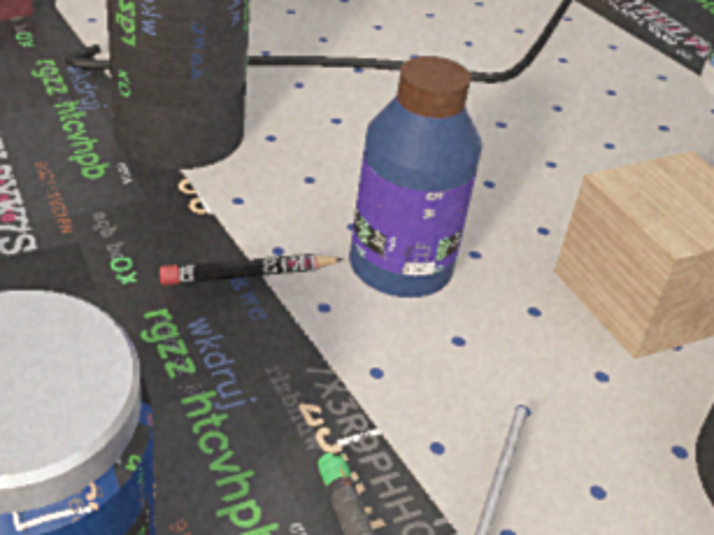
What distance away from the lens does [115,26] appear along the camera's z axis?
18.87 inches

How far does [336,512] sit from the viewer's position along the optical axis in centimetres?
37.3

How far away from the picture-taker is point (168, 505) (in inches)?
14.55

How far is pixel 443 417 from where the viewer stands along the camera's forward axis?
16.47 inches

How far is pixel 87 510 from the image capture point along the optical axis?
0.26 metres

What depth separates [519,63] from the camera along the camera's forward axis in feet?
2.08

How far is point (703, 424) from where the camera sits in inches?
16.70
